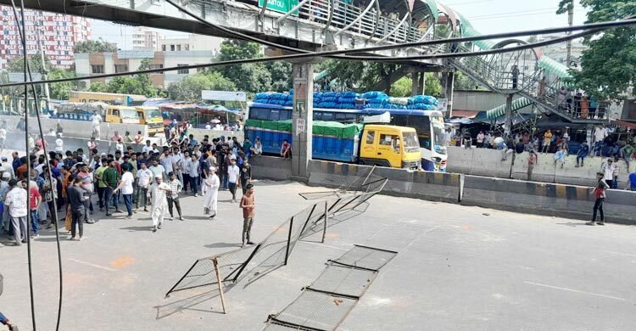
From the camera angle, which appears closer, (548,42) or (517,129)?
(548,42)

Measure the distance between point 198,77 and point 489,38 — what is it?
2148 inches

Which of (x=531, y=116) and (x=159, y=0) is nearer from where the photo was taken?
(x=159, y=0)

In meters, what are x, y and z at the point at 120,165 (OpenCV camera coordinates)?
(-5.68, -0.01, 14.54)

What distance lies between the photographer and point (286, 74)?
5684cm

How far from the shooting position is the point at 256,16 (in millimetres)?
17016

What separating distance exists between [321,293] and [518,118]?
2951 cm

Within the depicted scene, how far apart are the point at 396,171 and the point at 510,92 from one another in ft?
48.5

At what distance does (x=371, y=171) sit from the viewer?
675 inches

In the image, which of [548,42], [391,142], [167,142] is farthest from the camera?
[167,142]

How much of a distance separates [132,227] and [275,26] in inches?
346

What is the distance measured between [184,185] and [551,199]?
1175cm

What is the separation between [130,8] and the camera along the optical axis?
1304cm

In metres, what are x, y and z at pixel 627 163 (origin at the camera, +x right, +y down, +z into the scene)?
(11.87, -0.08, 19.33)

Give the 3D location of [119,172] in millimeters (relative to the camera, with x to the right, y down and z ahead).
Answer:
(-5688, 207, 14492)

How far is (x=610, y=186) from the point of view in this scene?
1812cm

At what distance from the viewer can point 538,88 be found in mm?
29750

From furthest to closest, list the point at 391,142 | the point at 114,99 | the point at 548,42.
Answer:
the point at 114,99
the point at 391,142
the point at 548,42

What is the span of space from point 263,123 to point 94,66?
65.8m

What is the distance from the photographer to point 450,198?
54.3 feet

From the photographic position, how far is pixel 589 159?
20453mm

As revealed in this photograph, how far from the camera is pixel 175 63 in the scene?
74.2m

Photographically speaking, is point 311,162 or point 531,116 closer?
point 311,162
